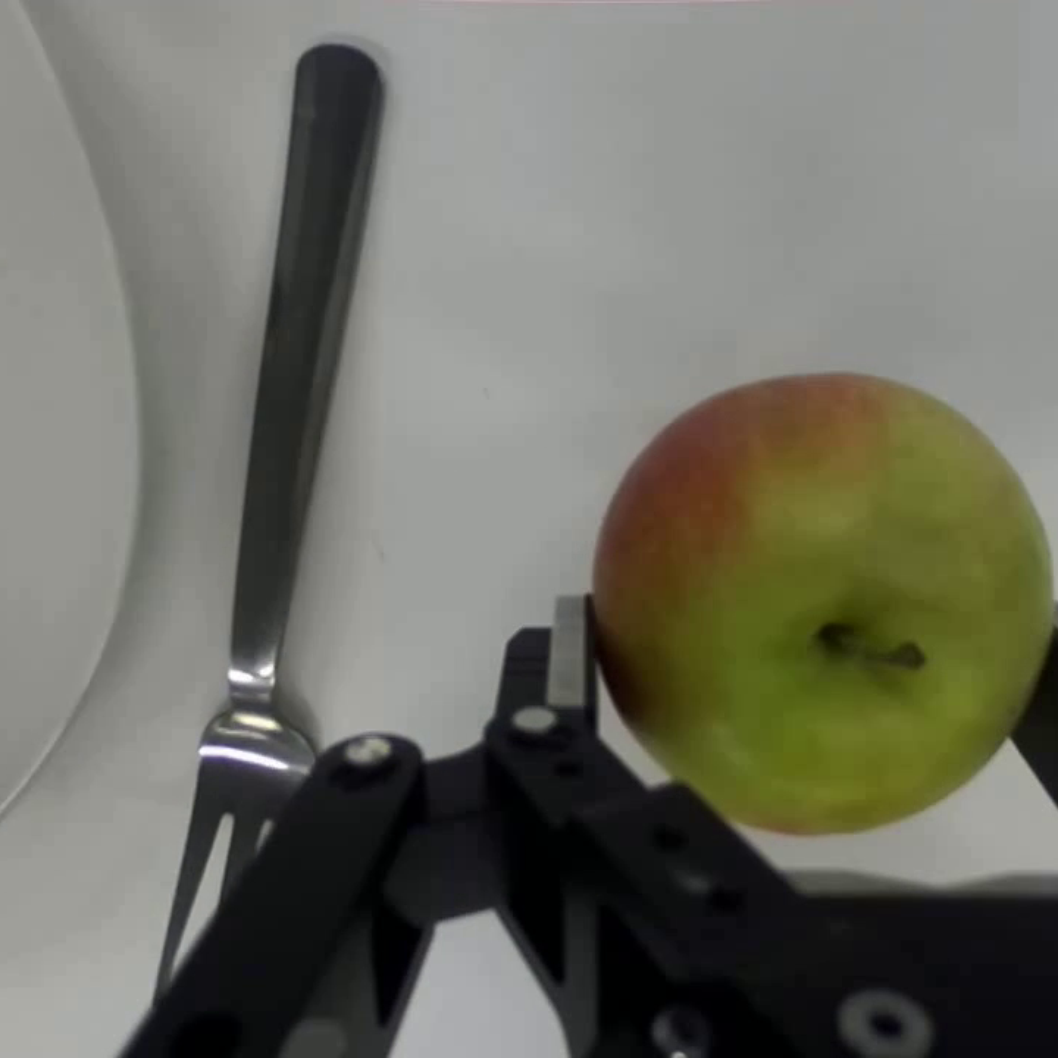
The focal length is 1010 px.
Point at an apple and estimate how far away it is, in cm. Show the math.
Position in the image: (825, 548)
Opposite edges: (822, 373), (822, 832)
Size in pixels = 832 - 373 = 459 px
Actual size: about 6.5 cm
Depth = focal length * actual size / size in pixels = 1010 * 6.5 / 459 = 14.3 cm
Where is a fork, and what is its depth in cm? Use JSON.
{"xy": [256, 747], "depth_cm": 21.3}
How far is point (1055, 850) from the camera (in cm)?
22.4
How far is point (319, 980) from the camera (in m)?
0.082
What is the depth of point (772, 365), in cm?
19.5
